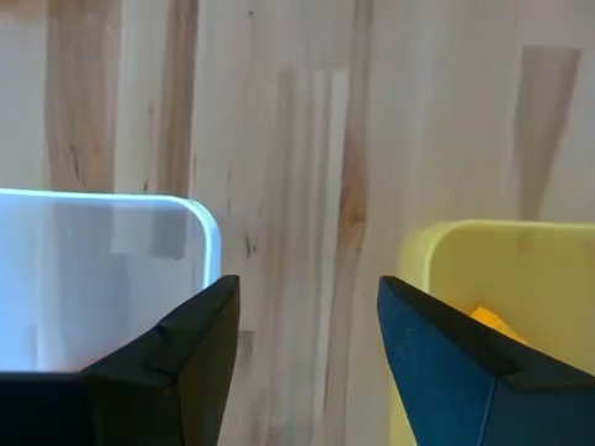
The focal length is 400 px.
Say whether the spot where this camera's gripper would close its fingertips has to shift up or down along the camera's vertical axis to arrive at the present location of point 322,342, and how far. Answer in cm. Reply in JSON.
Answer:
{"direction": "down", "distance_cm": 5.1}

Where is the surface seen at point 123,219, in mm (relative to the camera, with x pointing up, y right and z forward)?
(2, -104, 235)

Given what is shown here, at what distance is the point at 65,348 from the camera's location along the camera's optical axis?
0.792ft

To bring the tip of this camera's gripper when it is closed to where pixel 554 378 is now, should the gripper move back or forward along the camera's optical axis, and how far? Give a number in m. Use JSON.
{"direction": "back", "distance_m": 0.051}

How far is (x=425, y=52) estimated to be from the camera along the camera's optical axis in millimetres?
230

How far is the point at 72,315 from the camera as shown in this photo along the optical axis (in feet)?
0.79

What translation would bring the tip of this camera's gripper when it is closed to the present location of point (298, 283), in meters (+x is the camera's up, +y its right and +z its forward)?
(-0.015, -0.005, 0.128)

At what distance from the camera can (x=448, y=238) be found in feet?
0.78

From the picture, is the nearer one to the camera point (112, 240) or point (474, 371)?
point (474, 371)

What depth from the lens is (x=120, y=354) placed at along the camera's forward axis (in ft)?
0.21

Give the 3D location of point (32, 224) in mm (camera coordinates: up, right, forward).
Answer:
(-1, -162, 236)

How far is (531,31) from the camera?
229 mm

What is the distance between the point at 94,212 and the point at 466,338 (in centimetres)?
22.5

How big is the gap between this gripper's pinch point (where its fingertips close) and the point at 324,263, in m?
0.13

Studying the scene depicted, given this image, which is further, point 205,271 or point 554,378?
point 205,271

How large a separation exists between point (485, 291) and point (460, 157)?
0.08 metres

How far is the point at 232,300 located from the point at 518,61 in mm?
226

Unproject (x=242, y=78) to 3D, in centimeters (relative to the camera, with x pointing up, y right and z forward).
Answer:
(8.3, -3.2, 23.1)

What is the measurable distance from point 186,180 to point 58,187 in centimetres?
7.9

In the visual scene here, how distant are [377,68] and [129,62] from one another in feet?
0.47

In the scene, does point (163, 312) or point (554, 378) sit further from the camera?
point (163, 312)

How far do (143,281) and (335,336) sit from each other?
0.12 meters

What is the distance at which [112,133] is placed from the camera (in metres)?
0.23

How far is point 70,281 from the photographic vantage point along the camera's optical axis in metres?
0.24

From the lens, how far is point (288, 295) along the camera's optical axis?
0.24 meters
